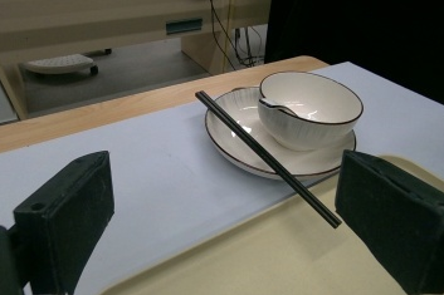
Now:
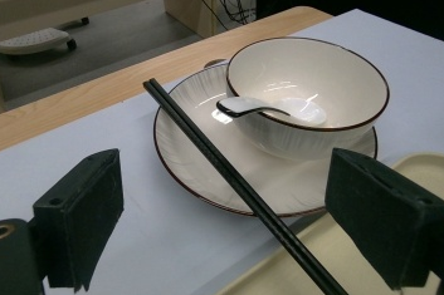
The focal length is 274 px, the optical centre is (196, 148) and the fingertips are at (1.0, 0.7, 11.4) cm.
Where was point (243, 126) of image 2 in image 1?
[269, 123]
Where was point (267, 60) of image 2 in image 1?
[285, 85]
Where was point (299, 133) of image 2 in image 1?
[306, 125]
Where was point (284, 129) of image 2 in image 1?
[297, 123]
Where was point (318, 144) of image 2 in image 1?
[317, 135]
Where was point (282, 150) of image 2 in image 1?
[294, 139]
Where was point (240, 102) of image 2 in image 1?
[272, 101]
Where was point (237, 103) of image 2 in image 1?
[270, 101]
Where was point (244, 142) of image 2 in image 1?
[268, 137]
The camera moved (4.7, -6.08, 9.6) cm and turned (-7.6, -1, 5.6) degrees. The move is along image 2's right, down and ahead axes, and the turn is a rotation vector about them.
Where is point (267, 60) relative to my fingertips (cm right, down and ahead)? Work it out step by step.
Same point in image 1: (285, 85)
Lens distortion: small
Corrected for the turn = (285, 85) rotated by (7.6, 1, -5.6) degrees = (286, 36)
Parallax in y = 36 - 60 = -24 px
Pixels from centre = 36 - 148 = -112 px
Depth = (focal length · move down - pixels from centre · move ahead) / parallax = (274 · (-6.08) - (-112) · 9.6) / (-24) = (-1665.92 - (-1075.2)) / (-24) = -590.72 / (-24) = 24.6 cm
Right of the camera = (x - centre x) · depth / focal length = (267 - 196) · 24.6 / 274 = 6.4 cm
Down from the camera = (y - centre y) · depth / focal length = (60 - 148) · 24.6 / 274 = -7.9 cm
Offset = (right, down, depth) - fingertips = (6.4, -7.9, 24.6) - (1.0, 0.7, 11.4) = (5.4, -8.6, 13.2) cm
Between the fingers? no
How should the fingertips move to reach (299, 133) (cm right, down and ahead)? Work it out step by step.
Same point in image 1: (306, 125)
Lens distortion: small
Corrected for the turn = (306, 125) rotated by (7.6, 1, -5.6) degrees = (310, 76)
Parallax in y = 76 - 133 = -57 px
Pixels from centre = 76 - 148 = -72 px
Depth = (focal length · move down - pixels from centre · move ahead) / parallax = (274 · (-6.08) - (-72) · 9.6) / (-57) = (-1665.92 - (-691.2)) / (-57) = -974.72 / (-57) = 17.1 cm
Right of the camera = (x - centre x) · depth / focal length = (299 - 196) · 17.1 / 274 = 6.4 cm
Down from the camera = (y - centre y) · depth / focal length = (133 - 148) · 17.1 / 274 = -0.9 cm
Offset = (right, down, depth) - fingertips = (6.4, -0.9, 17.1) - (1.0, 0.7, 11.4) = (5.4, -1.6, 5.7) cm
Between the fingers? no
